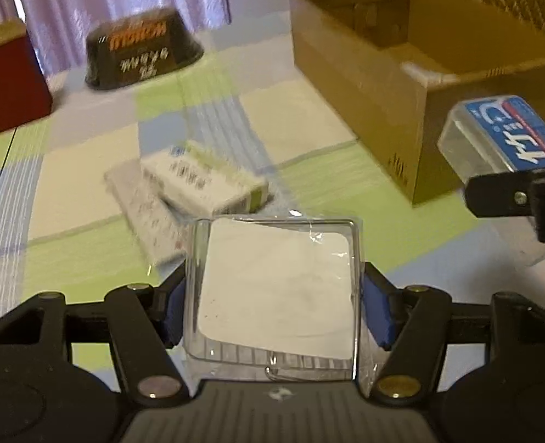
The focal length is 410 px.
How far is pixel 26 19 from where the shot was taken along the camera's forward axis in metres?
1.207

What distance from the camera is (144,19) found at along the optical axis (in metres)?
0.580

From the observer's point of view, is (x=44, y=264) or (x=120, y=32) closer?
(x=44, y=264)

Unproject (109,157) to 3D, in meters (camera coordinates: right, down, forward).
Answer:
(-0.205, -0.077, 0.482)

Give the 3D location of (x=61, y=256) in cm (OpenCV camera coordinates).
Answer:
(-21.3, 4.0, 37.5)

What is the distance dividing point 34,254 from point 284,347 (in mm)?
356

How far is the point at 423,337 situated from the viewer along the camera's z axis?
0.079 metres

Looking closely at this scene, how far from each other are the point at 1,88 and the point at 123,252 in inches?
14.83

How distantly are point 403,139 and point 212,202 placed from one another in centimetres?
18.0

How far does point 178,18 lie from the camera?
1.975ft

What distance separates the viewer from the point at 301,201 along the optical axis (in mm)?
399

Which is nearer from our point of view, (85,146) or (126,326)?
(126,326)

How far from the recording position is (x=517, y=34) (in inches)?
14.92

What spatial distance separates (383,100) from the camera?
359 mm

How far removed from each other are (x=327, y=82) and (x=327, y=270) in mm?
397

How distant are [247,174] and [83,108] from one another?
0.350 meters

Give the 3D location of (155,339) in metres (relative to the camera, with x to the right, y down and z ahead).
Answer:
(-0.024, 0.025, 0.080)

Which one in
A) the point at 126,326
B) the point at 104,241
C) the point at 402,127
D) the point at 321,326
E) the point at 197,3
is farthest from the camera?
the point at 197,3

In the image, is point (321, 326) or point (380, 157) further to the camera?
point (380, 157)

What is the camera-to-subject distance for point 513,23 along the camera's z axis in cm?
37.7

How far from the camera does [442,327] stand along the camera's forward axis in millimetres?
82

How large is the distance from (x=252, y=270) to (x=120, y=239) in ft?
0.939

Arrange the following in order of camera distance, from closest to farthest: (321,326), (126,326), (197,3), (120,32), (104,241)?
(126,326) → (321,326) → (104,241) → (120,32) → (197,3)
